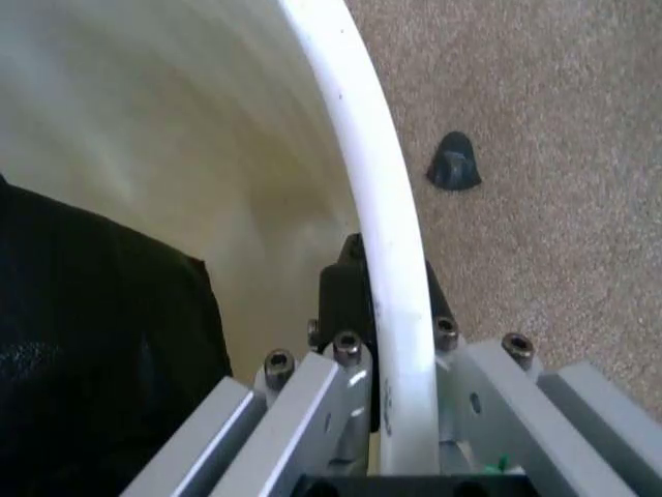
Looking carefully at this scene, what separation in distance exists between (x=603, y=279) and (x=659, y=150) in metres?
0.087

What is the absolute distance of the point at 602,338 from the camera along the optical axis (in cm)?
27.0

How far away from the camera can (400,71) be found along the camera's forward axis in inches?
12.87

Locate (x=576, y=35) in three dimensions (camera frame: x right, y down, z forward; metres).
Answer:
(0.214, -0.138, 0.284)

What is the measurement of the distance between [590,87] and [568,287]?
12.8cm

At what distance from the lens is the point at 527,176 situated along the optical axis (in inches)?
11.47

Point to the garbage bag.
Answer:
(93,353)

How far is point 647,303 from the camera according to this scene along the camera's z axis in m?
0.263

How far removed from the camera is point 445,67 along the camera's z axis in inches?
12.40

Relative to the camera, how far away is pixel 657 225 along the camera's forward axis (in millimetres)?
263

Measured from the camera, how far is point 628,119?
0.890 feet

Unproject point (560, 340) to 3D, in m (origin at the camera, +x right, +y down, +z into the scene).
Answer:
(0.196, 0.057, 0.279)

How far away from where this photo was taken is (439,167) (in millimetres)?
312

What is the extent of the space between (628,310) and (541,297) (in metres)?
0.062

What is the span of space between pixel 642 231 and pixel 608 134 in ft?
0.213
